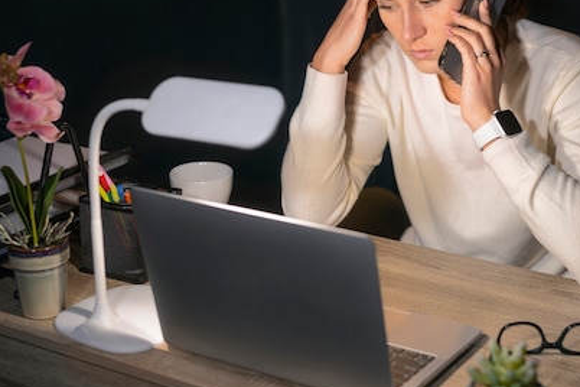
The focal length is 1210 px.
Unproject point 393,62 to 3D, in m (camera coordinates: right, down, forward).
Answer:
(0.19, -0.24, 2.18)

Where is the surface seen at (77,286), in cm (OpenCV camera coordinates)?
(-32, 14, 181)

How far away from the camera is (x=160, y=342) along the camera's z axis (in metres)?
1.63

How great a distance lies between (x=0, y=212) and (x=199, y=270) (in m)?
0.53

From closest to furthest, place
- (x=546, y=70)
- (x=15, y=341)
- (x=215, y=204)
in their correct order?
(x=215, y=204)
(x=15, y=341)
(x=546, y=70)

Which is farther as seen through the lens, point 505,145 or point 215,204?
point 505,145

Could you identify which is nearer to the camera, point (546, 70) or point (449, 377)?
point (449, 377)

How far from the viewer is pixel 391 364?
155cm

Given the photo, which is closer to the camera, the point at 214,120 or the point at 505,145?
the point at 214,120

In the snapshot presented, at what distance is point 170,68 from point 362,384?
67.5 inches

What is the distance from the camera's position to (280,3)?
3.33 metres

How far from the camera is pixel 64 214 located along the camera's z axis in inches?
75.9

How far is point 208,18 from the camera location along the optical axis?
3100 mm

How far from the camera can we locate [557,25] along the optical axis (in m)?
2.95

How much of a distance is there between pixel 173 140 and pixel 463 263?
1.36 m

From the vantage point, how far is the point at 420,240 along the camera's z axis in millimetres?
2268

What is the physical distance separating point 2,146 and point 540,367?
3.54ft

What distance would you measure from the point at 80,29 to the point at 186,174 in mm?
873

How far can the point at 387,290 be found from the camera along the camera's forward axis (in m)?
1.77

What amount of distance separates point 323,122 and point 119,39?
907 millimetres

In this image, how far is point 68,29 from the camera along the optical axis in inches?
106

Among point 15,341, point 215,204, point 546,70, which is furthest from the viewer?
point 546,70

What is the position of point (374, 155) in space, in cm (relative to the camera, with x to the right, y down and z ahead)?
(16, -7, 223)
